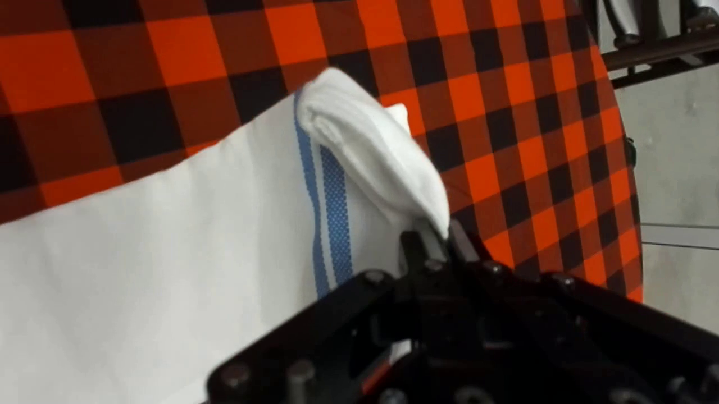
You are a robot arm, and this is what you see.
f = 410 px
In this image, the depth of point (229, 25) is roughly 28 cm.
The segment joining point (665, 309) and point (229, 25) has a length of 264 cm.
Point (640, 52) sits 118 cm from the camera.
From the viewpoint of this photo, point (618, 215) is 53 cm away.
